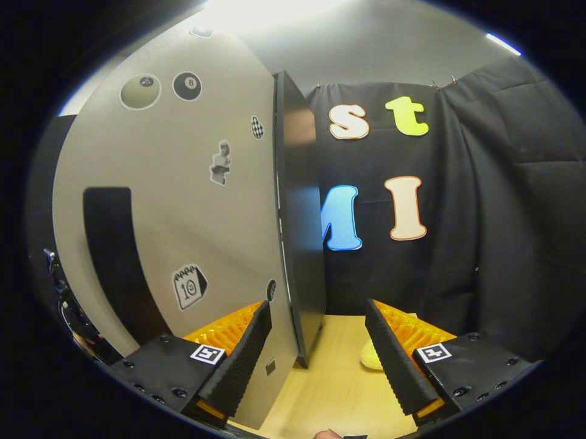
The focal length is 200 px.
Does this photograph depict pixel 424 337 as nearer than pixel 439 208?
Yes

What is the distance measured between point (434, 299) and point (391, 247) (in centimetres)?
36.4

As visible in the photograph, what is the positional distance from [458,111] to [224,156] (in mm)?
1054

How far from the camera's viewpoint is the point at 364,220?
747mm

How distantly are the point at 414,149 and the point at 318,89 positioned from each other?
638 mm

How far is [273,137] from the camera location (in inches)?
13.05

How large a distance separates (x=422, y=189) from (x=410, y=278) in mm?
442

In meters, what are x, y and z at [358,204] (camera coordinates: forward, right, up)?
(0.755, 0.265, 0.070)

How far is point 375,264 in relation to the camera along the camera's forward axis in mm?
734

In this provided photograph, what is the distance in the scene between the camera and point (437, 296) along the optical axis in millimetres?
622

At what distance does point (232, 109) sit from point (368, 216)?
67.3 centimetres

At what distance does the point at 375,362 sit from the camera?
0.336 metres

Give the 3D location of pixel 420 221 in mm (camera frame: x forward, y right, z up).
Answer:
(675, 522, -4)

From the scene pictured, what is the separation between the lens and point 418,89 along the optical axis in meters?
0.678

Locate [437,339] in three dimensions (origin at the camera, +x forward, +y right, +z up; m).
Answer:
(0.064, 0.077, -0.075)

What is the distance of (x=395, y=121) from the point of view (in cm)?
72.7

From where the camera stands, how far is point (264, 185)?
0.301 m

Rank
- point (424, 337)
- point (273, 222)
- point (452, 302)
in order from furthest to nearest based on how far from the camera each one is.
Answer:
1. point (452, 302)
2. point (273, 222)
3. point (424, 337)

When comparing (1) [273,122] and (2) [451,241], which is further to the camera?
(2) [451,241]

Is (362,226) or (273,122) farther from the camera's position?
(362,226)

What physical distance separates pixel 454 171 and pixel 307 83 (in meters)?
0.985

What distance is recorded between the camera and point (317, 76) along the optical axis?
0.902m

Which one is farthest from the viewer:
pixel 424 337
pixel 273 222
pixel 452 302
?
pixel 452 302
